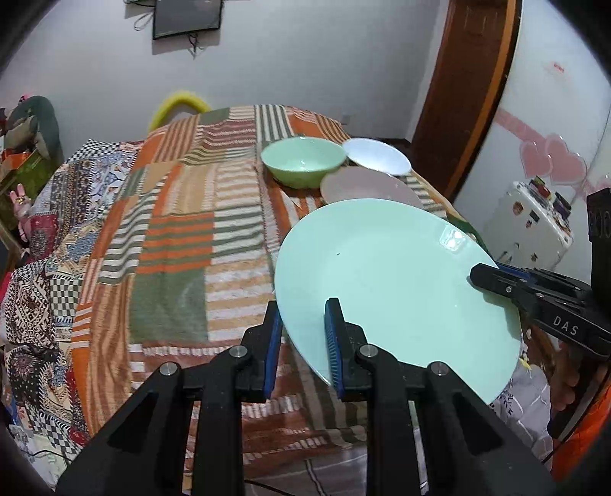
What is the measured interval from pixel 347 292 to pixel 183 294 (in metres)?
0.215

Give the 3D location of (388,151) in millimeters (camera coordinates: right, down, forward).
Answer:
(180, -208, 461)

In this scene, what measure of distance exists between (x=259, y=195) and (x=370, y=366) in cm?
35.5

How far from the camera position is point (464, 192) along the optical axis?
3.970 ft

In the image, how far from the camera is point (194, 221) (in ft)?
1.107

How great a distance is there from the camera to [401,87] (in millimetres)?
1653

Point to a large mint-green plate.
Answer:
(385,282)

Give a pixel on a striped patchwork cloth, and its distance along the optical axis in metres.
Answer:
(183, 236), 0.316 metres

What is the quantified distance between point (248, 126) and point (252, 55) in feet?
3.044

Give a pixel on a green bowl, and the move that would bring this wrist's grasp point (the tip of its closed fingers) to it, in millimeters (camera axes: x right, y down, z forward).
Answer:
[303, 163], offset (-5, -193, 295)

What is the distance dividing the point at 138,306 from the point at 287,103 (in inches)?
64.16

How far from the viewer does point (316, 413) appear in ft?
0.620

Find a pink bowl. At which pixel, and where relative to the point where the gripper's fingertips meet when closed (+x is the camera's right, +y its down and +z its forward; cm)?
(366,185), offset (9.8, -13.5, 23.7)

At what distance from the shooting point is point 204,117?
66.6 cm

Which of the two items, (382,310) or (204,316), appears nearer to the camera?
(382,310)

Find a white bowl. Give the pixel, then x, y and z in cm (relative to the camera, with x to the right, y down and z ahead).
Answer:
[376, 155], at (15.3, -19.9, 47.0)

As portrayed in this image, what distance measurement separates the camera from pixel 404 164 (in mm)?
429

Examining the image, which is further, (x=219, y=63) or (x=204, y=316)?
(x=219, y=63)

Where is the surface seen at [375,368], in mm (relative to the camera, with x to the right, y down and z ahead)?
(22, 39, 66)

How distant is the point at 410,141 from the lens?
214.2 cm

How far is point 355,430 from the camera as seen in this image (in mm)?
178

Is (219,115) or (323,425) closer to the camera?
(323,425)

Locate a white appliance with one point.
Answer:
(527, 229)
